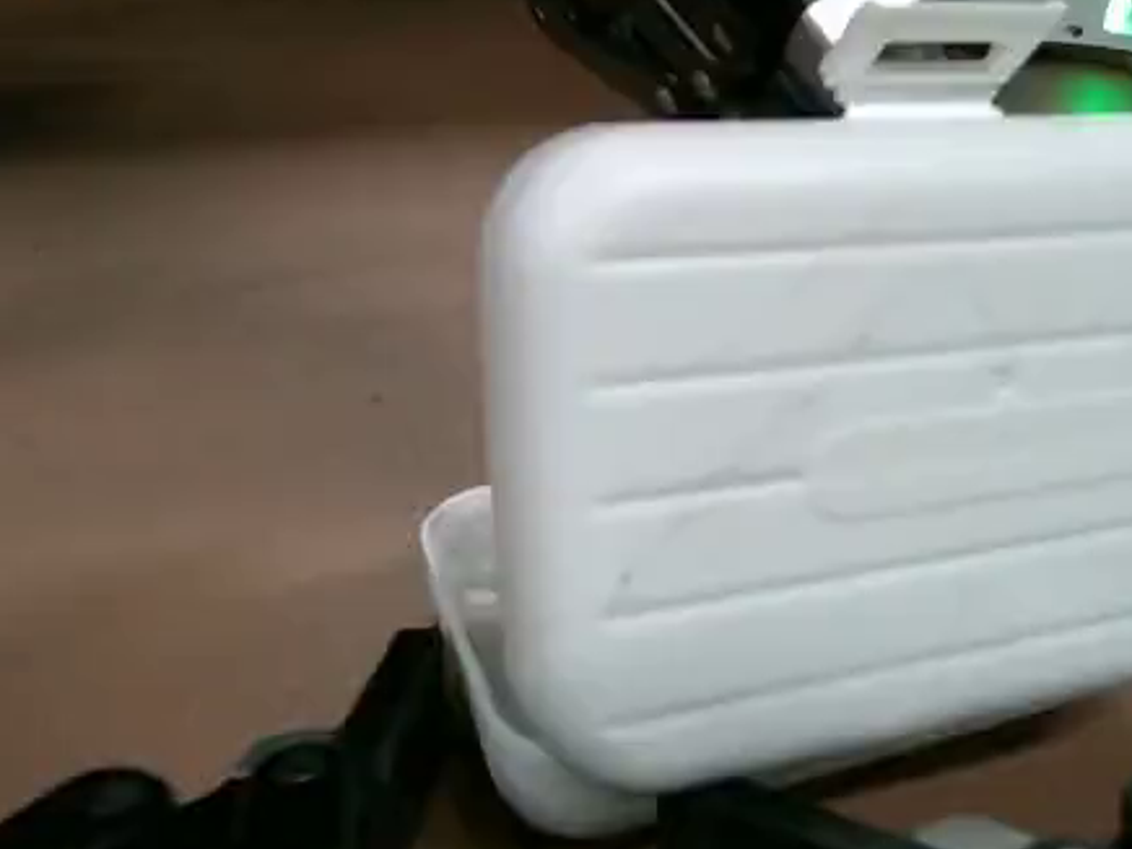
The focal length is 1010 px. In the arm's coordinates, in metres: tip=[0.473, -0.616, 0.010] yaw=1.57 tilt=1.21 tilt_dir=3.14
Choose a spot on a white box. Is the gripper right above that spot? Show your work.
White box: at (902, 442)
Spot straight below the gripper: (567, 732)
Offset right in the image ≈ 0.037 m
Offset up in the image ≈ -0.026 m, after correcting for the viewing angle (in raw pixels, the point is above the landing spot)
Image right, in the arm's axes = (cos(yaw), sin(yaw)) = (cos(1.57), sin(1.57)) = (0.001, 1.000)
Image up, in the arm's axes = (-sin(yaw), cos(yaw)) = (-1.000, 0.001)
Move = offset right * image right + offset up * image up = 0.037 * (0.001, 1.000) + (-0.026) * (-1.000, 0.001) = (0.026, 0.037) m
Target = tip + move = (0.473, -0.616) + (0.026, 0.037) = (0.499, -0.579) m
Length of the move = sqrt(0.026^2 + 0.037^2) = 0.045 m
Lined up (within 0.02 m)? 0.045 >= 0.02, so no
